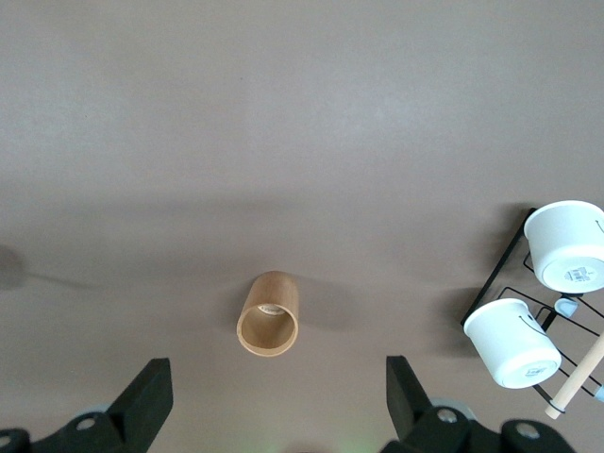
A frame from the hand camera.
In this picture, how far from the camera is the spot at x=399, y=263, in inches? 23.5
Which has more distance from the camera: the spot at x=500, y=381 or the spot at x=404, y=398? spot at x=500, y=381
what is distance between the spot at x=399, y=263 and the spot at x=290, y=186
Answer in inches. 8.6
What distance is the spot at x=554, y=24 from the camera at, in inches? 20.2
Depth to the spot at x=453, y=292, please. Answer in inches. 23.9
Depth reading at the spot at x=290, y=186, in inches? 22.5
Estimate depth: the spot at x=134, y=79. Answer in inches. 21.2
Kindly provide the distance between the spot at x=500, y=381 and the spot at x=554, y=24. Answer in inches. 19.7
